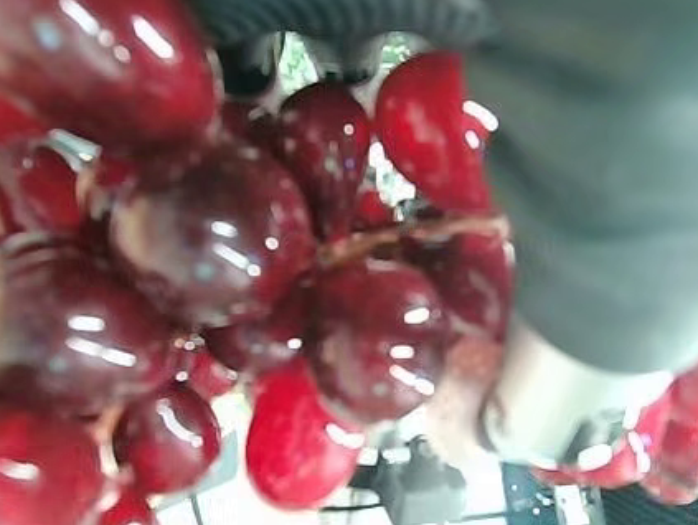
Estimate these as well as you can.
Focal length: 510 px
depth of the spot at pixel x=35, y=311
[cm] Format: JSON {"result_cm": 8}
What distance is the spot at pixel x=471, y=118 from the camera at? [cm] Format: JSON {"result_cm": 10}
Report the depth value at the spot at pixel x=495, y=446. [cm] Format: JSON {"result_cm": 8}
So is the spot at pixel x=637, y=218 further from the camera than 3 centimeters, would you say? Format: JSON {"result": true}
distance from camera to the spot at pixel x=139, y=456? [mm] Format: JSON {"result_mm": 104}
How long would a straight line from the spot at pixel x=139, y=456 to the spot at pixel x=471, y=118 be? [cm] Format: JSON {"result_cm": 9}
